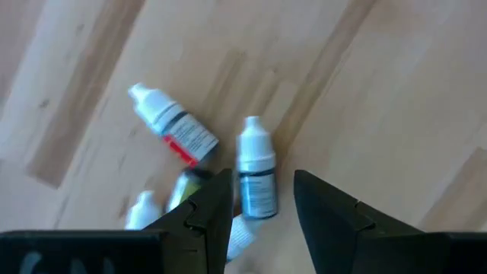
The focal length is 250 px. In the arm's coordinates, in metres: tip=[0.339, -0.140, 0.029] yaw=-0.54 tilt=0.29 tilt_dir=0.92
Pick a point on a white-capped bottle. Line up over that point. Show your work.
White-capped bottle: at (256, 158)
Where the gripper would land: (266, 179)
Offset right in the picture: about -0.005 m
Offset up in the picture: about 0.011 m
Picture right, in the arm's axes = (cos(yaw), sin(yaw)) = (cos(-0.54), sin(-0.54)) = (0.858, -0.514)
Picture up, in the arm's axes = (-sin(yaw), cos(yaw)) = (0.514, 0.858)
Move = offset right * picture right + offset up * picture up = -0.005 * (0.858, -0.514) + 0.011 * (0.514, 0.858) = (0.001, 0.012) m
New position = tip + move = (0.339, -0.140) + (0.001, 0.012) = (0.340, -0.128) m
Distance to move = sqrt(0.001^2 + 0.012^2) = 0.012 m
Already lined up (within 0.02 m)? 0.012 < 0.02, so yes
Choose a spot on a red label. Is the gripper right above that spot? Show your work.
Red label: at (183, 154)
Where the gripper would land: (266, 179)
Offset right in the picture: about -0.038 m
Offset up in the picture: about 0.012 m
Picture right, in the arm's axes = (cos(yaw), sin(yaw)) = (cos(-0.54), sin(-0.54)) = (0.858, -0.514)
Picture up, in the arm's axes = (-sin(yaw), cos(yaw)) = (0.514, 0.858)
Move = offset right * picture right + offset up * picture up = -0.038 * (0.858, -0.514) + 0.012 * (0.514, 0.858) = (-0.026, 0.030) m
New position = tip + move = (0.339, -0.140) + (-0.026, 0.030) = (0.313, -0.110) m
Distance to move = sqrt((-0.026)^2 + 0.030^2) = 0.040 m
Lined up (within 0.02 m)? 0.040 >= 0.02, so no
